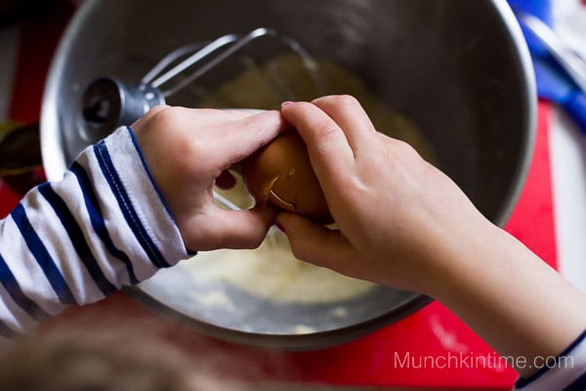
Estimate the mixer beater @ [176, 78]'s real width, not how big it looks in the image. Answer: 10.7 cm
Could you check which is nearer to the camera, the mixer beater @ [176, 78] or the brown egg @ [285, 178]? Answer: The brown egg
